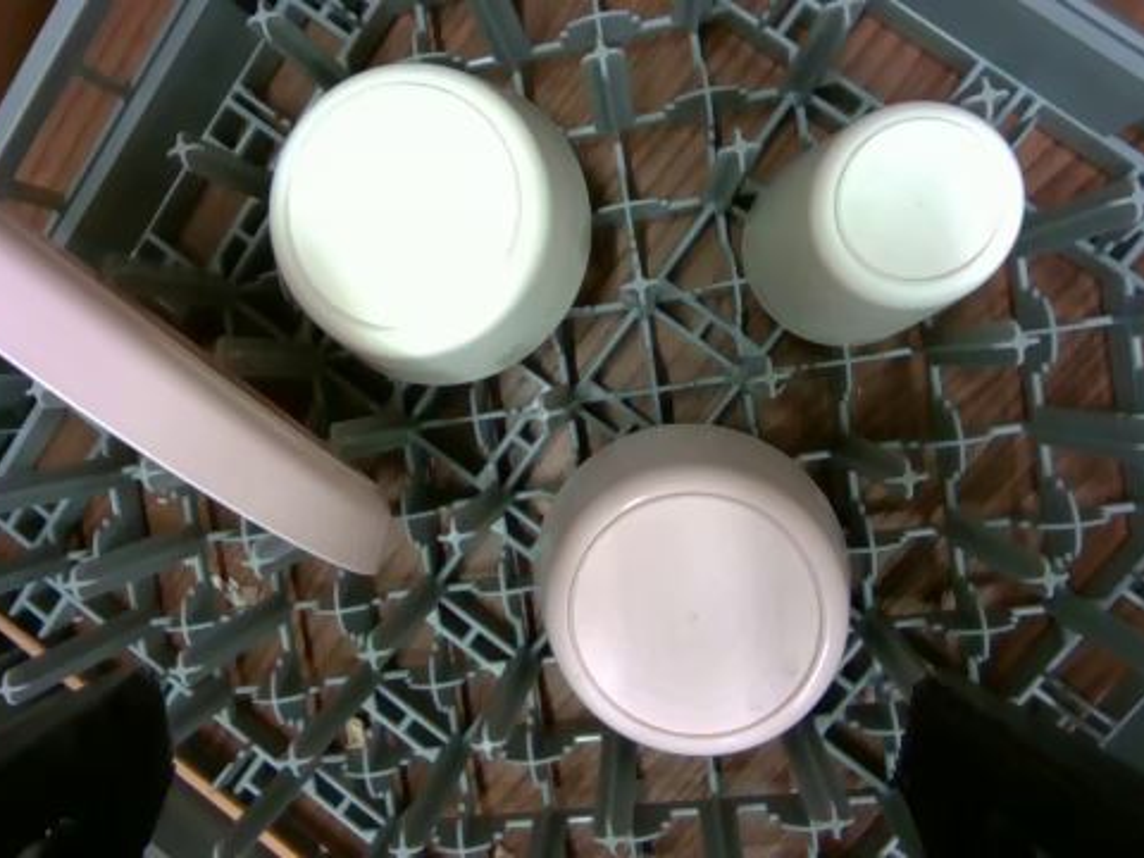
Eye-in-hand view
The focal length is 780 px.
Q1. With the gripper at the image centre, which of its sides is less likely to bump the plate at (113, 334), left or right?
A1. Right

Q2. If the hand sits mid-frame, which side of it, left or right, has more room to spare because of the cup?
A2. Left

